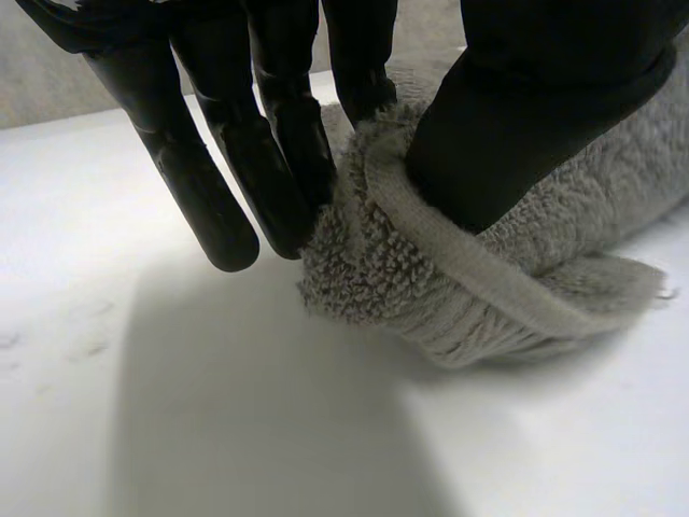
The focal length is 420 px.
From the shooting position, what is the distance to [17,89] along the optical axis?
0.583 m

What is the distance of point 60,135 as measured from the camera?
0.526m

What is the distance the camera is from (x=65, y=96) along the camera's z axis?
1.969 feet

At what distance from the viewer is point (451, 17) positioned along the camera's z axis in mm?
695

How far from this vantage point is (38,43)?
564 mm

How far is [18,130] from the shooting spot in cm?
55.8

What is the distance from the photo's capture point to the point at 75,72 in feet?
1.939
